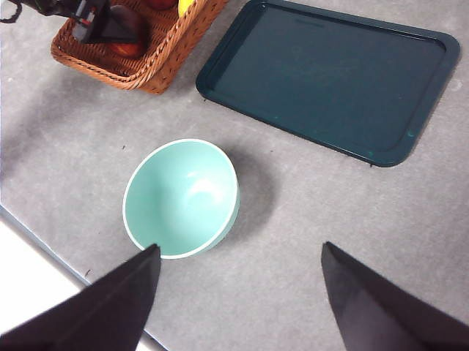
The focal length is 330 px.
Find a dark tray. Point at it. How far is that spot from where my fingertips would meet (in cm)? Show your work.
Where the fingertips would meet: pixel (242, 253), depth: about 12.3 cm
Dark tray: pixel (330, 81), depth: about 37.1 cm
Forward = object depth - fingertip depth = 37.1 - 12.3 = 24.8 cm
Right of the fingertips: about 10.0 cm
Down from the fingertips: about -13.4 cm
Straight-line distance = sqrt(forward^2 + right^2 + down^2) = sqrt(24.8^2 + 10.0^2 + (-13.4)^2) = 29.9 cm
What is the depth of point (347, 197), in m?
0.322
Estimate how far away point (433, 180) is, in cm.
30.5
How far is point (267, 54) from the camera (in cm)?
41.2
